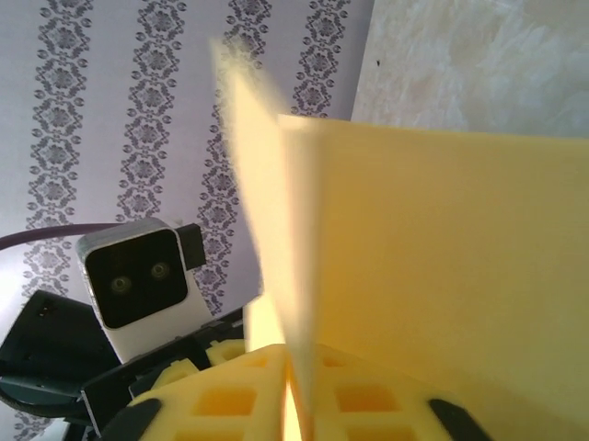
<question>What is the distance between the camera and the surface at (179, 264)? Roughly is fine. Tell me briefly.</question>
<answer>Around 17 centimetres.</answer>
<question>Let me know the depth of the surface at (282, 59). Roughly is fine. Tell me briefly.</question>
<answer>Maybe 60 centimetres.</answer>
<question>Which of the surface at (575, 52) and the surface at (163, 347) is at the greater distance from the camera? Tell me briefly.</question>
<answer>The surface at (575, 52).</answer>
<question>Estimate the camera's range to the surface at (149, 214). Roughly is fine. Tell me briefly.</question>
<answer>Estimated at 61 centimetres.</answer>
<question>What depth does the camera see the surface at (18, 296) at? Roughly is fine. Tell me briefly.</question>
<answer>Somewhere near 61 centimetres.</answer>
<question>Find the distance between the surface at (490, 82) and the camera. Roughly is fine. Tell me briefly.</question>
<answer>Somewhere near 30 centimetres.</answer>
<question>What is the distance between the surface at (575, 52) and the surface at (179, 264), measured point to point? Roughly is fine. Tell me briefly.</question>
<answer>28 centimetres</answer>
